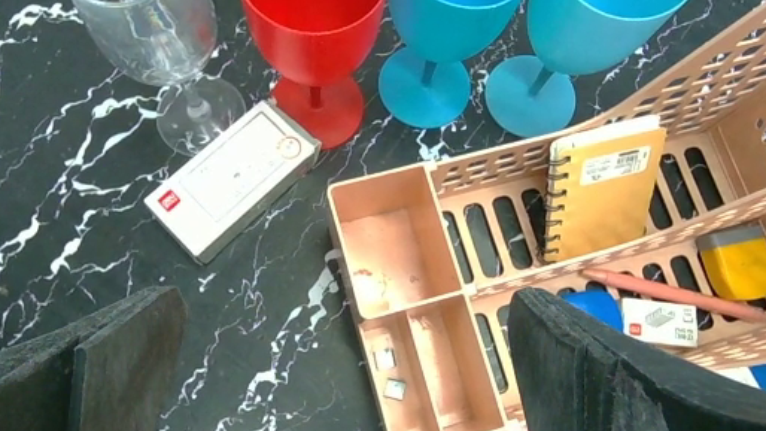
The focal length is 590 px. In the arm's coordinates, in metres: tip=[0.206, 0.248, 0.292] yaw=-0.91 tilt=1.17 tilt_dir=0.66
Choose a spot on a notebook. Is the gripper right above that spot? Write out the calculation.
Notebook: at (604, 167)
Going straight down, the gripper lands at: (345, 369)
Gap right in the image: about 0.169 m
Gap up in the image: about 0.124 m
Image right, in the arm's axes = (cos(yaw), sin(yaw)) = (cos(-0.91), sin(-0.91)) = (0.614, -0.790)
Image up, in the arm's axes = (-sin(yaw), cos(yaw)) = (0.790, 0.614)
Move = gap right * image right + gap up * image up = 0.169 * (0.614, -0.790) + 0.124 * (0.790, 0.614) = (0.202, -0.057) m
Target = tip + move = (0.206, 0.248) + (0.202, -0.057) = (0.408, 0.191) m
Distance to move = sqrt(0.202^2 + (-0.057)^2) = 0.210 m
Lined up (within 0.02 m)? 0.210 >= 0.02, so no
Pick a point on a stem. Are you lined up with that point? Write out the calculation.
Stem: at (538, 85)
Going straight down, the gripper lands at: (345, 369)
Gap right in the image: about 0.147 m
Gap up in the image: about 0.212 m
Image right, in the arm's axes = (cos(yaw), sin(yaw)) = (cos(-0.91), sin(-0.91)) = (0.614, -0.790)
Image up, in the arm's axes = (-sin(yaw), cos(yaw)) = (0.790, 0.614)
Move = gap right * image right + gap up * image up = 0.147 * (0.614, -0.790) + 0.212 * (0.790, 0.614) = (0.258, 0.014) m
Target = tip + move = (0.206, 0.248) + (0.258, 0.014) = (0.464, 0.262) m
Distance to move = sqrt(0.258^2 + 0.014^2) = 0.258 m
Lined up (within 0.02 m)? 0.258 >= 0.02, so no
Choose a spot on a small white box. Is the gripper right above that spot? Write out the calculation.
Small white box: at (657, 322)
Going straight down, the gripper lands at: (345, 369)
Gap right in the image: about 0.221 m
Gap up in the image: about 0.031 m
Image right, in the arm's axes = (cos(yaw), sin(yaw)) = (cos(-0.91), sin(-0.91)) = (0.614, -0.790)
Image up, in the arm's axes = (-sin(yaw), cos(yaw)) = (0.790, 0.614)
Move = gap right * image right + gap up * image up = 0.221 * (0.614, -0.790) + 0.031 * (0.790, 0.614) = (0.160, -0.156) m
Target = tip + move = (0.206, 0.248) + (0.160, -0.156) = (0.366, 0.092) m
Distance to move = sqrt(0.160^2 + (-0.156)^2) = 0.223 m
Lined up (within 0.02 m)? 0.223 >= 0.02, so no
